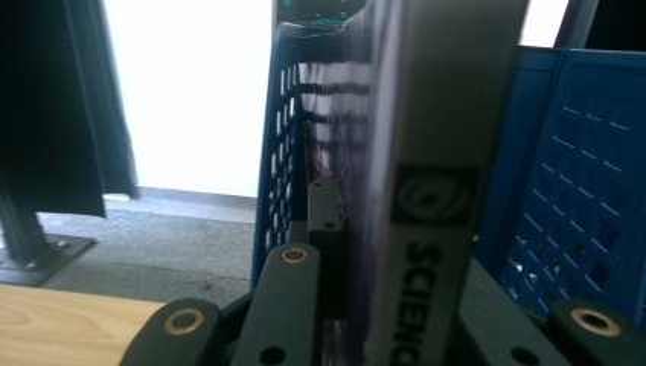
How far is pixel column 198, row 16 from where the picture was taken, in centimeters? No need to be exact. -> 139 cm
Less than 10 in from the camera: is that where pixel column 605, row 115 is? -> Yes
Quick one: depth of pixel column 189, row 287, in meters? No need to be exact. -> 1.24 m
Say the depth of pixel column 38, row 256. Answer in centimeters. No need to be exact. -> 128 cm
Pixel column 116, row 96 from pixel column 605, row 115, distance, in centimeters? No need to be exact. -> 181 cm
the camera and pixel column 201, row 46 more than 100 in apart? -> No
